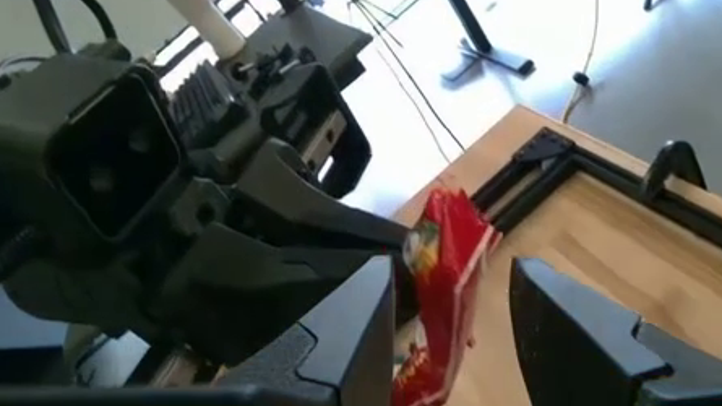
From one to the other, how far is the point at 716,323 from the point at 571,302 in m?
0.427

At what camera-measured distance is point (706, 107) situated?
5.336 feet

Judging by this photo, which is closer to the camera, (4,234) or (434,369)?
(434,369)

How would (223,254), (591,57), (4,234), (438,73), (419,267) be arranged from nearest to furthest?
(419,267) < (223,254) < (4,234) < (591,57) < (438,73)

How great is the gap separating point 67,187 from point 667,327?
45.6cm

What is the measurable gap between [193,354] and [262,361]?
0.120 meters

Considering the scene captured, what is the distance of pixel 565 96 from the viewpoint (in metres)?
2.109

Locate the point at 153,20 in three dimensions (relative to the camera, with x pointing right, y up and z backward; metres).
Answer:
(-1.115, 0.990, -2.910)

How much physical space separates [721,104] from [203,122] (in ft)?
5.222

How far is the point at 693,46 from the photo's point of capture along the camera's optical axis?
6.052 ft

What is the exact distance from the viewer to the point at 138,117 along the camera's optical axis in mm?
180

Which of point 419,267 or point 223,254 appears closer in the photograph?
point 419,267

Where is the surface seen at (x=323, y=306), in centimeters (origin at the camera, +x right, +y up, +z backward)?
(-0.5, -1.6, -8.1)

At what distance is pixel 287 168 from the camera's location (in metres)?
0.189

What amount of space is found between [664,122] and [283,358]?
6.433 feet

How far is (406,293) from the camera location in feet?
0.506

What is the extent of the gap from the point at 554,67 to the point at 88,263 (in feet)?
7.853

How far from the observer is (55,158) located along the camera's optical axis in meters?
0.156

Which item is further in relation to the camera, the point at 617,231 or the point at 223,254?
the point at 617,231

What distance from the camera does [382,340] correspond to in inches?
3.25

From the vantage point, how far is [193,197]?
0.189 meters

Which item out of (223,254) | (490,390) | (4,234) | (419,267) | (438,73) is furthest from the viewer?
(438,73)

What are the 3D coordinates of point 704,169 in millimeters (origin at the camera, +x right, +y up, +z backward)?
(1040, 100, -1485)
